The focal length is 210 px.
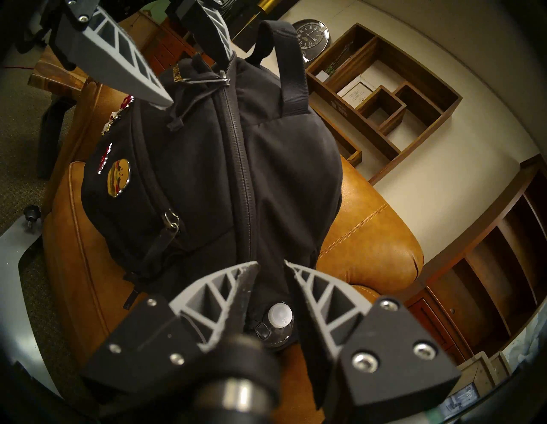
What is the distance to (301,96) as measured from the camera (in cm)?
14.7

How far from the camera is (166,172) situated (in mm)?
141

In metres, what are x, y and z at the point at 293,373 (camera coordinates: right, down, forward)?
(0.035, 0.245, 0.277)

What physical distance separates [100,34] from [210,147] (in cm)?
9.2

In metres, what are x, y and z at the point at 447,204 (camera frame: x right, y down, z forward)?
(1.384, -0.021, 1.447)

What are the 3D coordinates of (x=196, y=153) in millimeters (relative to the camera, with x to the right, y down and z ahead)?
(-49, -36, 136)

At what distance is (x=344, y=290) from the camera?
0.269 ft

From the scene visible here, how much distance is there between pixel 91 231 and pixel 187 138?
1.021 ft

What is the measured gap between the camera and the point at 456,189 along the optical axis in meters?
1.421

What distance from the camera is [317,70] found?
177.1 centimetres

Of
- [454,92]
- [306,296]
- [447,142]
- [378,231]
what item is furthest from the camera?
[447,142]

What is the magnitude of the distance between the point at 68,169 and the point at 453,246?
2034 millimetres

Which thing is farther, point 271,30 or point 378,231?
point 378,231

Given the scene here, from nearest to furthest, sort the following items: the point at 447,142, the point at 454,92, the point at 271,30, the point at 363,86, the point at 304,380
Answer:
the point at 271,30
the point at 304,380
the point at 454,92
the point at 447,142
the point at 363,86

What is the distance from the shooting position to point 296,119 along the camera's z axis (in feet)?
0.477

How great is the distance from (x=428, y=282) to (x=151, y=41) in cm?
439.1

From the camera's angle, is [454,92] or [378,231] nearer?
[378,231]

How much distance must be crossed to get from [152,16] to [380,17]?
10.640 ft

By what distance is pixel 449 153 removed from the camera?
1454 millimetres

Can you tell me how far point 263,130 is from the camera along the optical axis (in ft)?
0.462

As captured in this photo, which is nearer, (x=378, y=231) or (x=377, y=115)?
(x=378, y=231)

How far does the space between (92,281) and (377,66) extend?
2373 millimetres

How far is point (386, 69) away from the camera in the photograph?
167.4 centimetres
